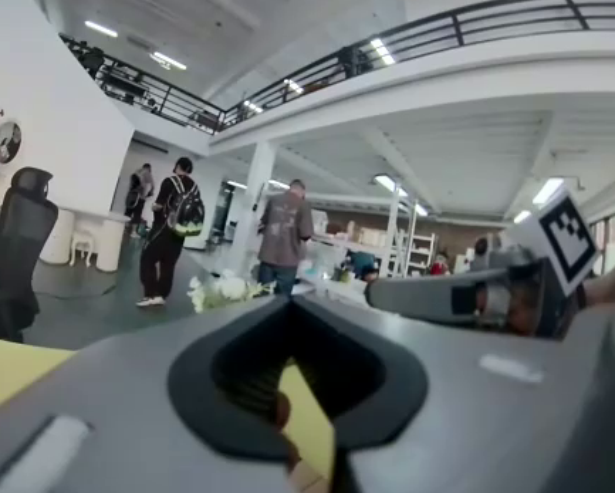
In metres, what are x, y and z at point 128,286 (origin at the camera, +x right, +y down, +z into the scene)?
(-2.119, 0.605, 2.146)

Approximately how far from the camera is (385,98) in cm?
162.2

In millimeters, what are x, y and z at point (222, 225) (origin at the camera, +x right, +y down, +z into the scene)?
(-2531, -568, 6060)

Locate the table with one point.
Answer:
(148,462)

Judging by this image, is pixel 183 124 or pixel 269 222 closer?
pixel 269 222

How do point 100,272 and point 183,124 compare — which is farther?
point 183,124

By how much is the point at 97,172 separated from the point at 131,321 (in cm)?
203.8

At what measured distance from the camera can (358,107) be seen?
1.823 m

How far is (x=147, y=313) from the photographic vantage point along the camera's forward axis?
1.846 m

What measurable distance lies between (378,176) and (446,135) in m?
1.285

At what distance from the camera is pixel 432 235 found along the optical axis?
20.127 ft

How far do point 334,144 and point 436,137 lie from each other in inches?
63.21

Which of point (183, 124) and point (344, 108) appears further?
point (183, 124)

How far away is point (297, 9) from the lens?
2714 mm

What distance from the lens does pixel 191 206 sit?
184.1 cm

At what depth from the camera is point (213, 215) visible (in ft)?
18.756

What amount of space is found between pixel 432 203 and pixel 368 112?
4491 mm

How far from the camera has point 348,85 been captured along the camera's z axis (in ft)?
5.894
